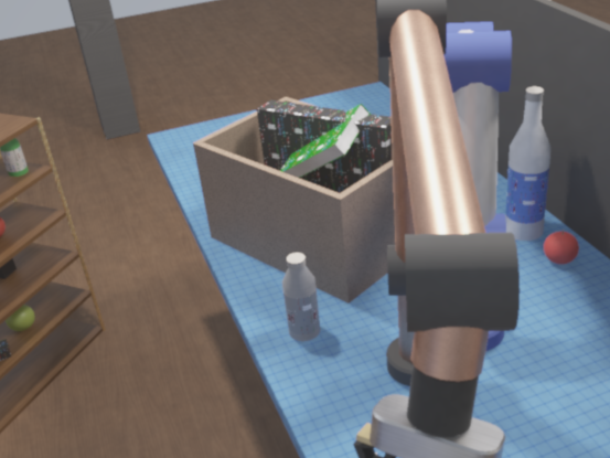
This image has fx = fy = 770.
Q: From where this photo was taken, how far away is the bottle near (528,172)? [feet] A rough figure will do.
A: 5 feet.
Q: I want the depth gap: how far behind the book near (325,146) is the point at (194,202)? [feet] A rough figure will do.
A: 1 foot.
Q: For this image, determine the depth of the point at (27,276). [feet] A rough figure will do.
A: 8 feet.
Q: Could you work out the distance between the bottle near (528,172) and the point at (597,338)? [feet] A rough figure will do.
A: 1 foot.
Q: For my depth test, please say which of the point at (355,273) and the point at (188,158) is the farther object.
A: The point at (188,158).
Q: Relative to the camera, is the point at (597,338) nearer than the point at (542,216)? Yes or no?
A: Yes.
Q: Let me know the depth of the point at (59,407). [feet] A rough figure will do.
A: 7 feet.
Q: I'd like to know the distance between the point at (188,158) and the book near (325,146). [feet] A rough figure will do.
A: 2 feet.
